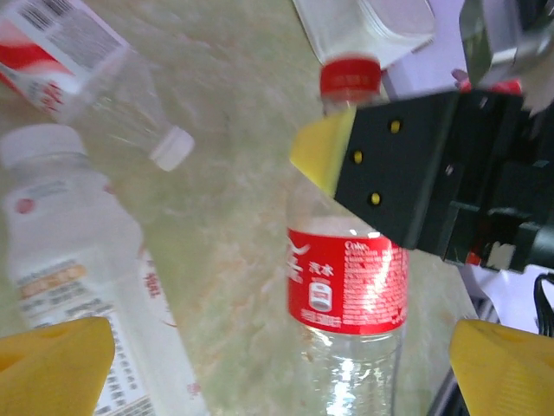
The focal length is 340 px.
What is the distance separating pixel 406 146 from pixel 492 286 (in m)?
0.641

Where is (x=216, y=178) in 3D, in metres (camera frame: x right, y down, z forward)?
(-0.054, -0.027, 0.306)

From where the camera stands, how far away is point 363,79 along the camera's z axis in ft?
0.537

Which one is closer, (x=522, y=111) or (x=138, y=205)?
(x=522, y=111)

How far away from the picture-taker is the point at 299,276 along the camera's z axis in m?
0.166

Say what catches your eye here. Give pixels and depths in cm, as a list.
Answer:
- white bottle (74, 286): 15.9 cm
- red-labelled bottle (346, 286): 15.4 cm
- tipped bottle (65, 43): 18.8 cm

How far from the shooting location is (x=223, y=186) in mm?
308

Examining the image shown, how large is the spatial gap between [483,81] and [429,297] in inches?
15.95

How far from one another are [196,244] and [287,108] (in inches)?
8.03

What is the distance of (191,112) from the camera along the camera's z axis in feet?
1.005

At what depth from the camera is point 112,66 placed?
203 mm

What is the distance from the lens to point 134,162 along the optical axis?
0.260 meters

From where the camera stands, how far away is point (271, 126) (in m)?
0.370

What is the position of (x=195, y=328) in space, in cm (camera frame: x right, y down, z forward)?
(-6.2, 9.1, 25.7)

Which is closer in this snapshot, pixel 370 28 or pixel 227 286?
pixel 227 286

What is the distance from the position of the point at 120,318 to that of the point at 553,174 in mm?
187

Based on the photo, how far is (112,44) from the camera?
0.206m

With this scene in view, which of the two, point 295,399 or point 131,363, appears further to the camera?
point 295,399
